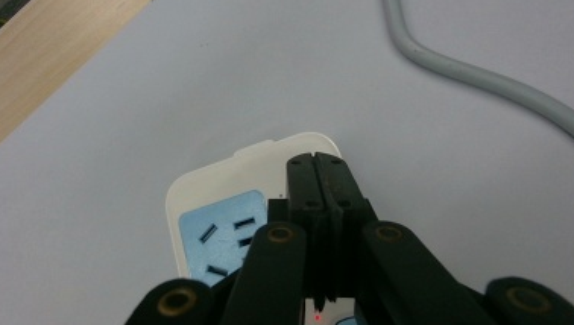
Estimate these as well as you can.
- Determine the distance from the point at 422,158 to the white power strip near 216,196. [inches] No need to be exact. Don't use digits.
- three inches
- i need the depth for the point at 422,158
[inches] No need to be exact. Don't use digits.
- six inches
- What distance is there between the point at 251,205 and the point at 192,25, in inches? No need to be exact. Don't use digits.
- four inches
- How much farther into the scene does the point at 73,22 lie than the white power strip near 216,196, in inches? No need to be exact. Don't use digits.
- four inches
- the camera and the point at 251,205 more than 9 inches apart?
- nope
